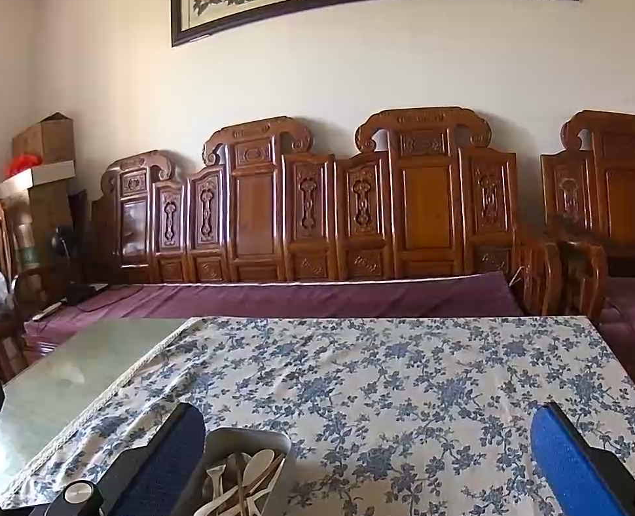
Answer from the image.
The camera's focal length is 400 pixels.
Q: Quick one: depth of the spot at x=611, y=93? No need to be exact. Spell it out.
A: One hundred nineteen centimetres
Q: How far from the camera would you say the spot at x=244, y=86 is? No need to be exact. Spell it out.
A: One hundred sixty-six centimetres
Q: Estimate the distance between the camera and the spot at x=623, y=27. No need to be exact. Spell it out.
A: One hundred nine centimetres
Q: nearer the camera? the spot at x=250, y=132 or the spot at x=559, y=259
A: The spot at x=559, y=259
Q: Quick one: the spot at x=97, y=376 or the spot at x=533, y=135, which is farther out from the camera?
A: The spot at x=533, y=135
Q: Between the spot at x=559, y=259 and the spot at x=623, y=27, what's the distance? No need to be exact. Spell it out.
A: One hundred twenty centimetres
